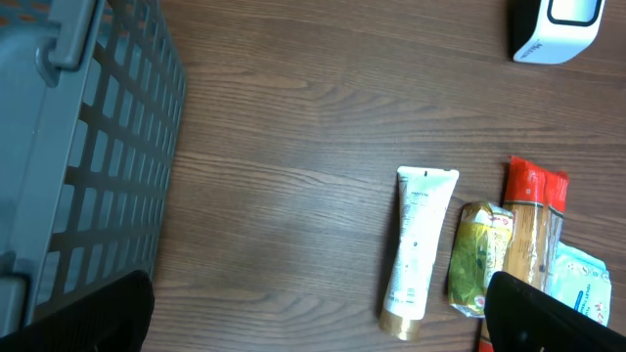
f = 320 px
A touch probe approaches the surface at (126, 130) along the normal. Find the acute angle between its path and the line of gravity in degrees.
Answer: 86°
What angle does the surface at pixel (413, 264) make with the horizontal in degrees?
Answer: 8°
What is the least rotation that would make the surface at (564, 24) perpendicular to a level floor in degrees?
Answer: 75°
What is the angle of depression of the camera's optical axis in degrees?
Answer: 81°
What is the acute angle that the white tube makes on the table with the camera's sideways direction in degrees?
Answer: 72°
